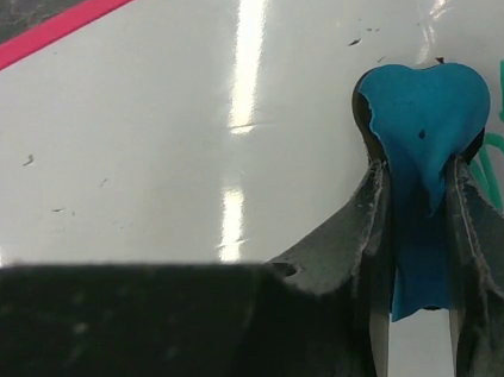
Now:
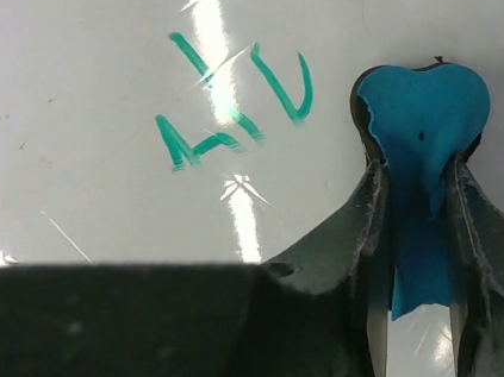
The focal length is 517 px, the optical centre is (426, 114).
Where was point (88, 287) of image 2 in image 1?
on the gripper
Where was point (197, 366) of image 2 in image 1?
on the gripper
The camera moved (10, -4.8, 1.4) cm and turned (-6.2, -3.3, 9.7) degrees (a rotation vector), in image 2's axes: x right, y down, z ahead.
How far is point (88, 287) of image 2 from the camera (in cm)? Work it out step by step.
Match in image 1: it moves with the camera, so can't triangulate
Estimated depth ≈ 3.4 cm
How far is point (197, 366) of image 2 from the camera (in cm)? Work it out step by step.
Match in image 1: it moves with the camera, so can't triangulate
Estimated depth ≈ 3.0 cm
